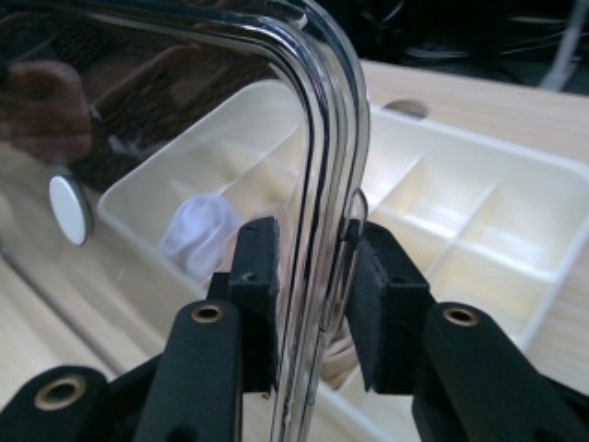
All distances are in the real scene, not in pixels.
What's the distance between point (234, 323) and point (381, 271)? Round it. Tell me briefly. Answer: The estimated distance from point (381, 271) to point (234, 323) is 3 centimeters.
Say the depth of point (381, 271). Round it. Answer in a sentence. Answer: The estimated depth of point (381, 271) from the camera is 8 centimeters.
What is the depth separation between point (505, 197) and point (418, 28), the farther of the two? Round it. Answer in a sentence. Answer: How much farther point (418, 28) is than point (505, 197) from the camera: 142 centimeters.
